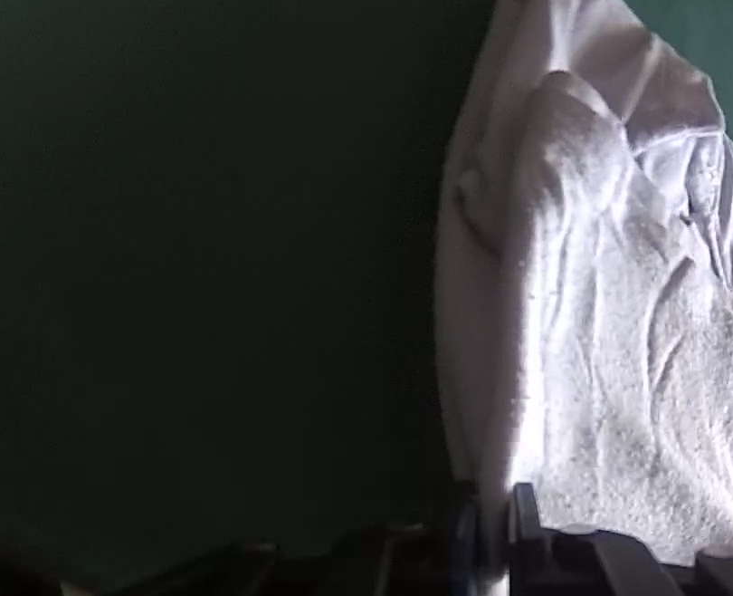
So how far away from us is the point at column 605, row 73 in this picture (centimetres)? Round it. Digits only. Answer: 22
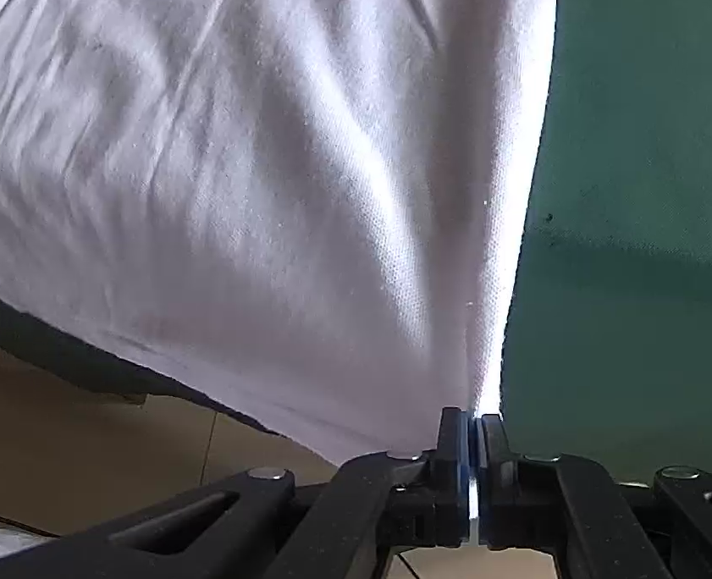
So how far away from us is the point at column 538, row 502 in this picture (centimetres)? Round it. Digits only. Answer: 9
